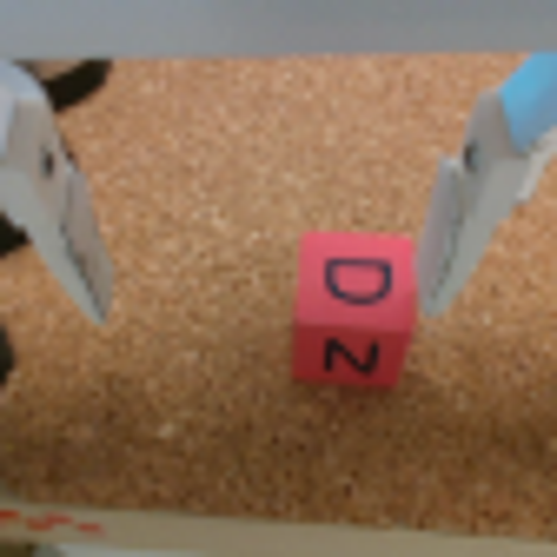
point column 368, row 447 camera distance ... 21.3 centimeters
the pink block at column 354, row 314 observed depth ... 19.8 centimeters
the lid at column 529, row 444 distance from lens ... Not in view
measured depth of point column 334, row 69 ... 31.2 centimeters
